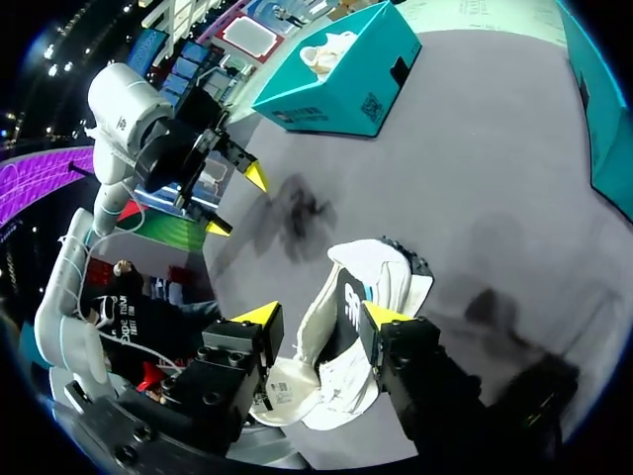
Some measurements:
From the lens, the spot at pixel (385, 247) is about 0.19 m away.
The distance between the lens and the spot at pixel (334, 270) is 0.22 m.
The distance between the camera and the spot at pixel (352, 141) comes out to 0.38 m.
